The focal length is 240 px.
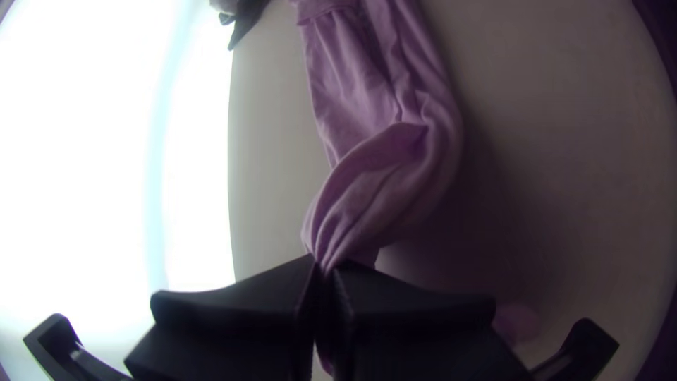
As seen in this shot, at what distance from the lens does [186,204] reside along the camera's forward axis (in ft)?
1.671

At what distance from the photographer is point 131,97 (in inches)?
17.06

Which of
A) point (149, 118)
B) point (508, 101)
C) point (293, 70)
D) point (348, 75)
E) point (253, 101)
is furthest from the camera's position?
point (149, 118)

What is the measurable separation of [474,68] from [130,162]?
621mm

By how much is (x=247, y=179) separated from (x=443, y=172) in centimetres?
31.2

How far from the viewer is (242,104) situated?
405 millimetres

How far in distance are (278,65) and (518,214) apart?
1.120 feet

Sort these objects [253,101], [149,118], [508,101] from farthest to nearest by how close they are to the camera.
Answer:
[149,118] → [253,101] → [508,101]

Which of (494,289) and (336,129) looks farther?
(336,129)

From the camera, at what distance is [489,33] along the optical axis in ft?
0.370

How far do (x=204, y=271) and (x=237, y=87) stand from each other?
41.9cm

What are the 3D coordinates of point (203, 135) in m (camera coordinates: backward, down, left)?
(-0.558, -0.151, 0.302)

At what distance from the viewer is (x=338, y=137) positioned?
191 mm

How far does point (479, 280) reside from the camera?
4.93 inches

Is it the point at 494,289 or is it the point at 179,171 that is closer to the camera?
the point at 494,289

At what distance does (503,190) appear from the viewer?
118 mm

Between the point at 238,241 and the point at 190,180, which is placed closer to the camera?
the point at 238,241

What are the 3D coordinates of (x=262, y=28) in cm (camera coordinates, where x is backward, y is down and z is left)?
(-37.9, -32.1, 11.3)

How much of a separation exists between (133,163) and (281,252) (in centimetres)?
43.2

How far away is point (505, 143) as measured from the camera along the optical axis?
11.6cm

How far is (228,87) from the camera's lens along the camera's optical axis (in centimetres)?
48.0

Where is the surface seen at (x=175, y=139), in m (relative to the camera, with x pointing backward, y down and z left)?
(-0.510, -0.137, 0.360)

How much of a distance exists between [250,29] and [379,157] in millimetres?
495
